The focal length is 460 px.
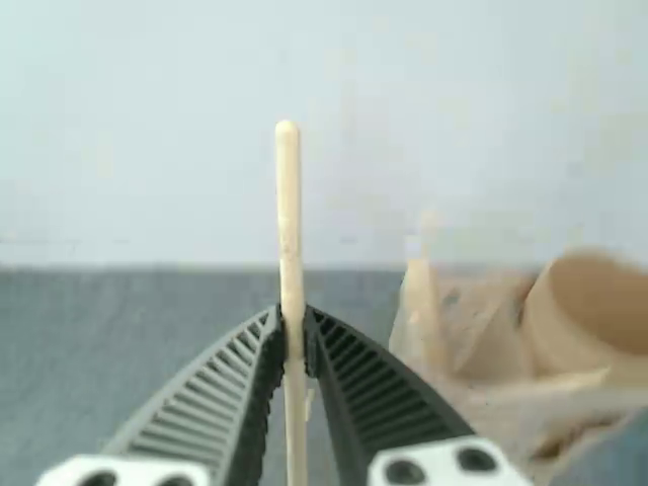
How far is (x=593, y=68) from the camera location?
1.171 ft

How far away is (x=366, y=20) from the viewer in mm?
314

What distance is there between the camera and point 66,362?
0.390 meters

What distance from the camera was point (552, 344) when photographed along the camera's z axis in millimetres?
251

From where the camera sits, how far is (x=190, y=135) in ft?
1.179

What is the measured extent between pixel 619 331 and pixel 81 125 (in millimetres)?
395

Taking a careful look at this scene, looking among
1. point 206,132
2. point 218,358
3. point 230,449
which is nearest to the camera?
point 230,449

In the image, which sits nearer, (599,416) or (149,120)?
(599,416)

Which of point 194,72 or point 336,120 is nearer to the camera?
point 194,72

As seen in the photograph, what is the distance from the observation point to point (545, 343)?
0.834 ft

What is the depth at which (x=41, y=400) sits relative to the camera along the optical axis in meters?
0.365

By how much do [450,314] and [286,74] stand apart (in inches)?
8.07

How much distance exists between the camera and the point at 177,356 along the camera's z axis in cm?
40.3

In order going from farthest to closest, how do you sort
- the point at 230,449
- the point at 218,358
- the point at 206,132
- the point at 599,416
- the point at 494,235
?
the point at 494,235 → the point at 206,132 → the point at 599,416 → the point at 218,358 → the point at 230,449

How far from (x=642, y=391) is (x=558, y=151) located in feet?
0.776

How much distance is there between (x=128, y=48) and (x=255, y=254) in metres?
0.215

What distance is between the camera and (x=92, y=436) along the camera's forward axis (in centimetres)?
34.9

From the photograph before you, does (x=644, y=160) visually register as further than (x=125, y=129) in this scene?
Yes

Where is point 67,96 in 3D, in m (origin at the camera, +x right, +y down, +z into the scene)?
(-0.183, -0.106, 0.329)

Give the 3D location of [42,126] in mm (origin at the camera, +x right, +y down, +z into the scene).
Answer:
(-209, -88, 342)

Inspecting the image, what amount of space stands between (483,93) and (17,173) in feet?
1.233

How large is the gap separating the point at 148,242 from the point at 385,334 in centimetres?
24.2

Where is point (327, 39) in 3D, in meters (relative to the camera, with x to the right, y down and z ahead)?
(0.004, -0.143, 0.321)
